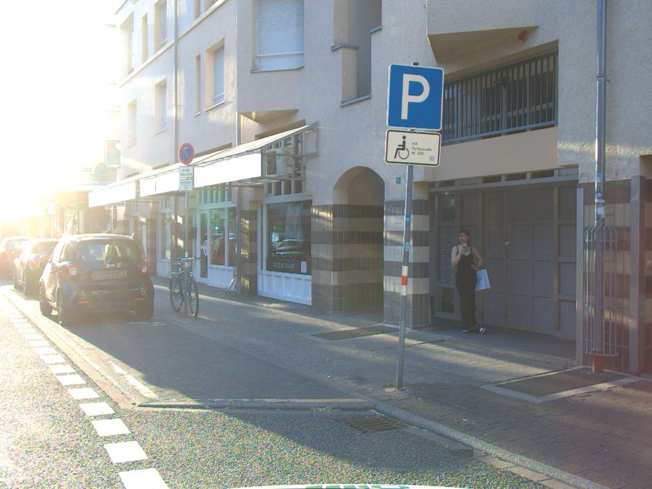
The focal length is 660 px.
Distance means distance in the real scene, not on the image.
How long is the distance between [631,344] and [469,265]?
3.31 metres

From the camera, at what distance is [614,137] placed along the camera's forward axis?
7483mm

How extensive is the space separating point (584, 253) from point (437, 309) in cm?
473

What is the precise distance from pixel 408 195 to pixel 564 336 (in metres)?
3.16

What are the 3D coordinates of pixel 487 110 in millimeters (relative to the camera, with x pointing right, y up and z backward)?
(2755, 2188, -11252)

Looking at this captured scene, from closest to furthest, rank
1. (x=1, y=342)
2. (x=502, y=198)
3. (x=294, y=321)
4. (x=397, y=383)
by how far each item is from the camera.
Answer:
1. (x=397, y=383)
2. (x=1, y=342)
3. (x=502, y=198)
4. (x=294, y=321)

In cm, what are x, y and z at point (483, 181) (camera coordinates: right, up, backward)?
(268, 102, -1121)

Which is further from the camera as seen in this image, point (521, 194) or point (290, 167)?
point (290, 167)

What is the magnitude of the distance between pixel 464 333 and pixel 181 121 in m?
13.4

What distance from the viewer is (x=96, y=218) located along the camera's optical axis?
40.7 m

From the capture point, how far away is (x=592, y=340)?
763 cm

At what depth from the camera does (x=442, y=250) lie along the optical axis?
1226 centimetres

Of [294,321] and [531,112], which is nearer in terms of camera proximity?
[531,112]

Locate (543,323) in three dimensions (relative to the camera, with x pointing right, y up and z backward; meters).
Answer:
(3.36, -1.17, -10.17)

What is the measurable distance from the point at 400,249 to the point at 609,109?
4298 mm

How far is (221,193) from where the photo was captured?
18.5m

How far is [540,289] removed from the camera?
10.2 m

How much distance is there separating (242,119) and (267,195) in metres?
2.06

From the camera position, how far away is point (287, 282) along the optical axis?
49.6 feet

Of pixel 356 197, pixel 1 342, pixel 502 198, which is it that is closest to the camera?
pixel 1 342

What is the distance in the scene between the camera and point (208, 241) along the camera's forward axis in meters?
19.4

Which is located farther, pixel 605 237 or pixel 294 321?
pixel 294 321

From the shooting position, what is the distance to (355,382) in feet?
23.8
